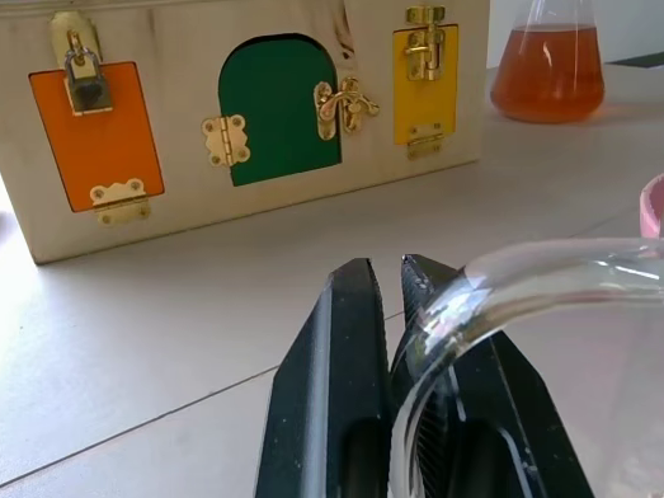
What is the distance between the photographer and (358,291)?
80mm

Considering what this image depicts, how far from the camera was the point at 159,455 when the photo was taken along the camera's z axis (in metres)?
0.16

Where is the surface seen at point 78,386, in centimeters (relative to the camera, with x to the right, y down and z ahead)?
(-9.7, 5.3, 19.1)

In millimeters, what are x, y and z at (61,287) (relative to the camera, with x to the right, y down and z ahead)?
(-137, 20, 252)

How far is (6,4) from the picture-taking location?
212 millimetres

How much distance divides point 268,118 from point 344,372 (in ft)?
0.79

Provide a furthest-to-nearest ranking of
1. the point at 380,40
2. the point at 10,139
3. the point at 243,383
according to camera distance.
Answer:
the point at 380,40 > the point at 10,139 > the point at 243,383

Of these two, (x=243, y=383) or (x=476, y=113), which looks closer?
(x=243, y=383)

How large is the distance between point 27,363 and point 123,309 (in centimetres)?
4.4

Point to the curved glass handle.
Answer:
[524, 292]

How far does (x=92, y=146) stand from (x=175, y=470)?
170mm

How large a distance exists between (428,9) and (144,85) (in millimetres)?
170

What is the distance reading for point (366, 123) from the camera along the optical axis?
1.024 ft

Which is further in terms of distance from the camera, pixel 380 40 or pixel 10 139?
pixel 380 40

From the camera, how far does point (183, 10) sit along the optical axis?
0.24 m

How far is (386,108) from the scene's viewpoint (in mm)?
314

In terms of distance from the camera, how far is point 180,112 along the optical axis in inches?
10.27

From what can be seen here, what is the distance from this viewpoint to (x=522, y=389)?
6.5 cm
